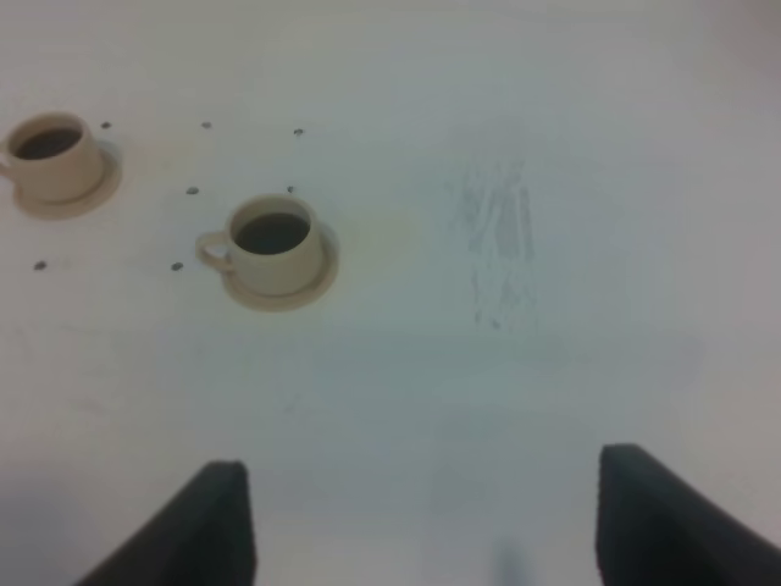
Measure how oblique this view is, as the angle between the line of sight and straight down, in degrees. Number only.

41

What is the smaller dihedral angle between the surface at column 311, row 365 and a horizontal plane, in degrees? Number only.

0

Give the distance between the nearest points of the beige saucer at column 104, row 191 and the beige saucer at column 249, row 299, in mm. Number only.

123

